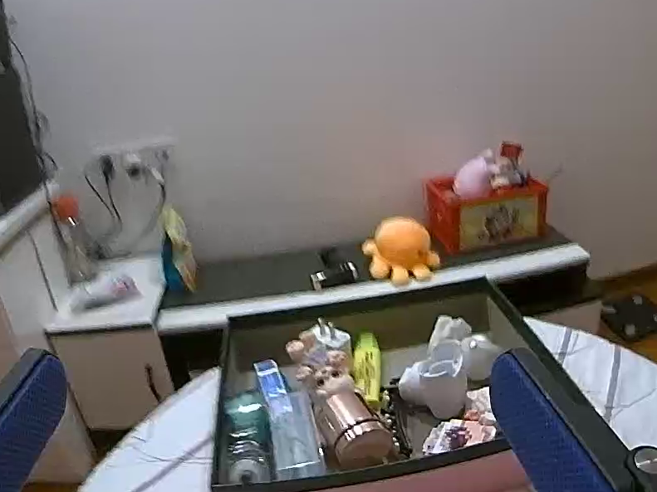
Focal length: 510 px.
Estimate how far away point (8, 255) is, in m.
1.072
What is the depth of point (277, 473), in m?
0.305
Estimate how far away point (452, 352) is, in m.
0.405
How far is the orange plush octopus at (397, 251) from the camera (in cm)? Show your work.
Real size ≈ 15.9 cm
Opposite edges: (371, 261), (430, 241)
Size in the image = √((430 - 371)² + (261 - 241)²) = 62 px
Distance from the camera = focal length · real size / size in the image = 510 · 15.9 / 62 = 130.8 cm
